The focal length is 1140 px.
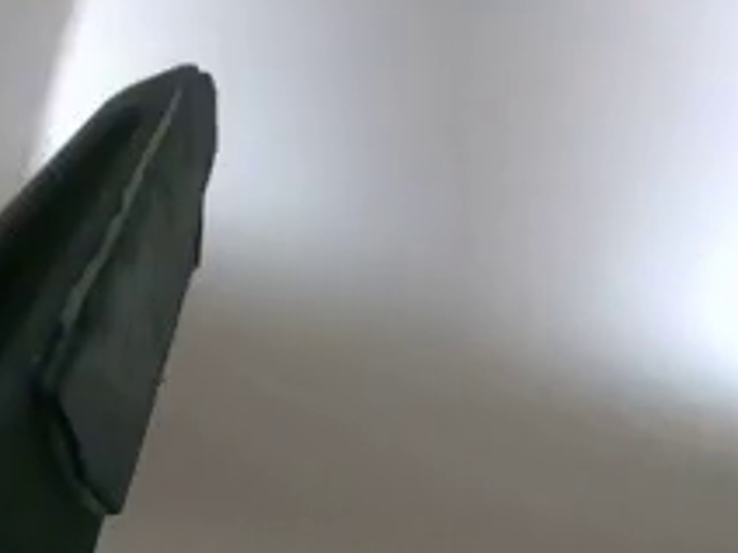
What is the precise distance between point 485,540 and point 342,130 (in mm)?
127

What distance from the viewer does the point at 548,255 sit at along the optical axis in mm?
320

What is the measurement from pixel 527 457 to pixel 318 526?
0.063 metres

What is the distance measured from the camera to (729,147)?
303 millimetres

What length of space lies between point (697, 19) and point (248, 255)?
0.141 metres

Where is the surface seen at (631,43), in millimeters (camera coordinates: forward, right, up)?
(298, 71, 63)

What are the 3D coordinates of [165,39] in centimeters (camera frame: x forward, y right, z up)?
(31.5, -5.4, 6.4)

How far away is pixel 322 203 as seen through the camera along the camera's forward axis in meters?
0.324

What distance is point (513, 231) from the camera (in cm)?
31.9

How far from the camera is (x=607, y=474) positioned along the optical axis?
33.4 cm

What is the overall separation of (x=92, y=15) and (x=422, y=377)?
13.4 cm

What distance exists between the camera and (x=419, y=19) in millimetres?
305

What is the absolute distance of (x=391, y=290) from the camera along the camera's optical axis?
0.328 metres

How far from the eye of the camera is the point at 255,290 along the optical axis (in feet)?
1.091

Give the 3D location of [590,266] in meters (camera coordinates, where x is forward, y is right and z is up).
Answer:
(0.319, 0.063, 0.003)

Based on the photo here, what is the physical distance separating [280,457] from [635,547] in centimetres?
10.7

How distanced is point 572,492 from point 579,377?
0.115ft

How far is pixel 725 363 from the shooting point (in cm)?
32.1
